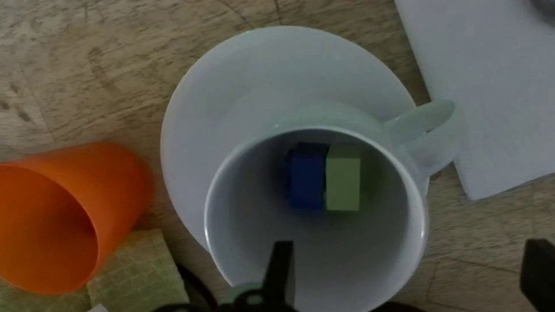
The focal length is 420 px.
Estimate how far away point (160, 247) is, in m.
0.297
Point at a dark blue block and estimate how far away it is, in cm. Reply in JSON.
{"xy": [306, 177], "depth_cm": 23.9}
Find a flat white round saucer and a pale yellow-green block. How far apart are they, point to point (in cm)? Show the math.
Flat white round saucer: pixel (280, 65), depth ≈ 24.7 cm
Pale yellow-green block: pixel (344, 179), depth ≈ 23.7 cm
Offset across the image ≈ 7.7 cm
Depth offset = 24.7 − 23.7 = 1.0 cm
Total distance = √(offset across the image² + depth offset²) = √(7.7² + 1.0²) = 7.8 cm
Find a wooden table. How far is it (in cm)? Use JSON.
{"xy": [487, 227], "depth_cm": 29.3}
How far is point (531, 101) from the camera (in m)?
0.254
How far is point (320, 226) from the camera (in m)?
0.253
